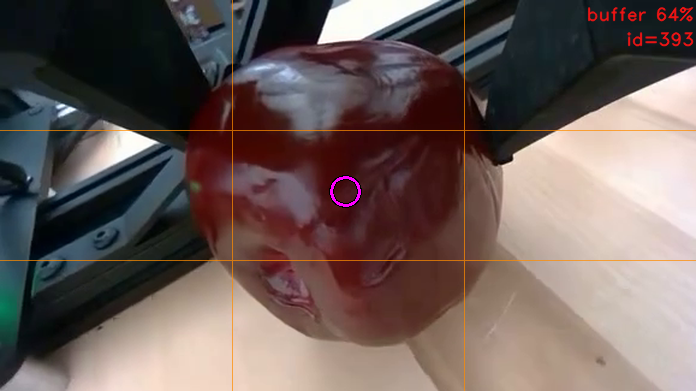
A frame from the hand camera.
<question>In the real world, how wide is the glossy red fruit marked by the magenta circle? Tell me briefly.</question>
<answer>Something like 7.6cm.</answer>
